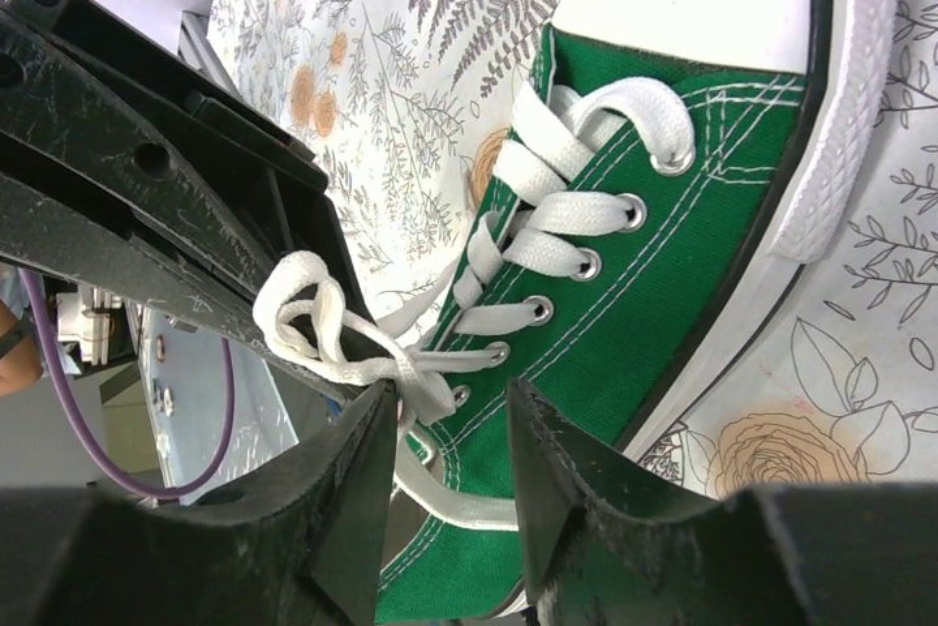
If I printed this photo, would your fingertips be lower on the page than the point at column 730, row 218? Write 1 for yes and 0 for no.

1.

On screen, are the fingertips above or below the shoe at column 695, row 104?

The fingertips appear below the shoe at column 695, row 104 in the 2D image.

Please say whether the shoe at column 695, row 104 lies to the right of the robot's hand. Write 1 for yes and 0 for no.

1

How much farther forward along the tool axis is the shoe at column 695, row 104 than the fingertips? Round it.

Around 0.04 meters forward.

